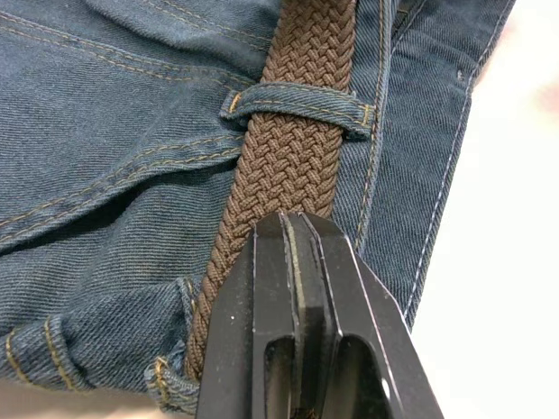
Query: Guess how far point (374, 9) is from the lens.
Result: 0.130 m
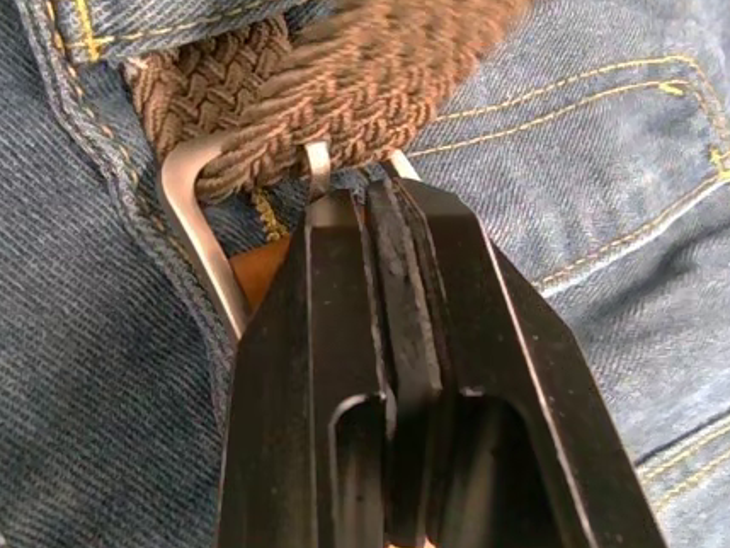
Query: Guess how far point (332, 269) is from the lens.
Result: 0.078 m
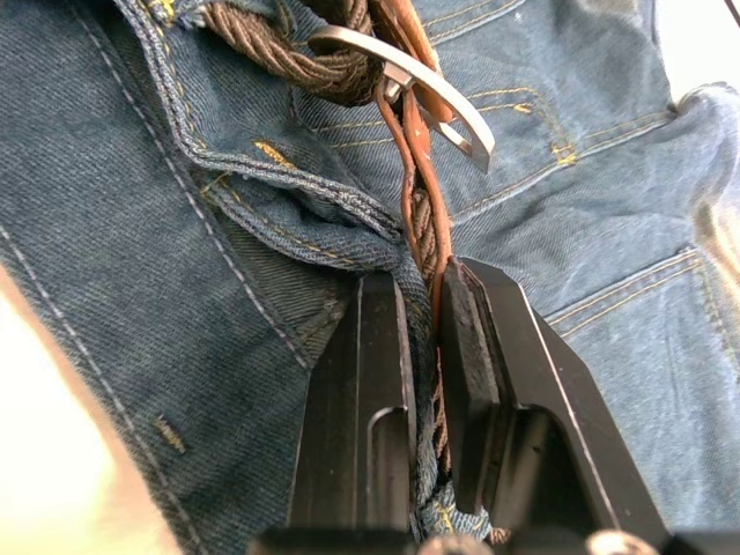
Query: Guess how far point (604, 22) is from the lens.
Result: 0.261 m
